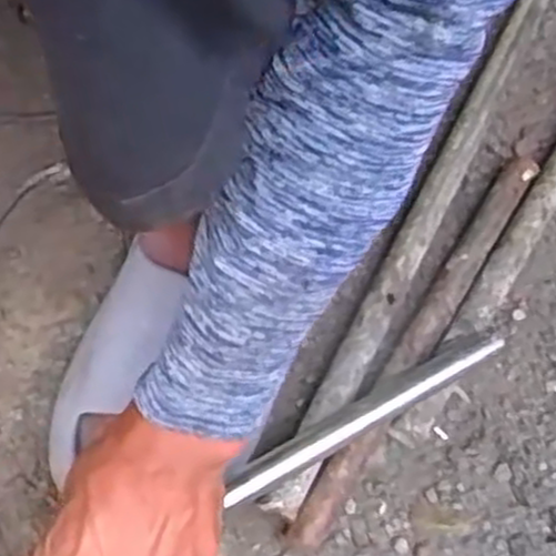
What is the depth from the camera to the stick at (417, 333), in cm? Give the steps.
Edges: (527, 155), (299, 546)
True span across the view ≈ 29.5 cm
Apparent span = √((527 - 299)² + (546 - 155)²) = 453 px
Focal length ≈ 850 px
Depth = focal length × true span / apparent span = 850 × 29.5 / 453 = 55.4 cm
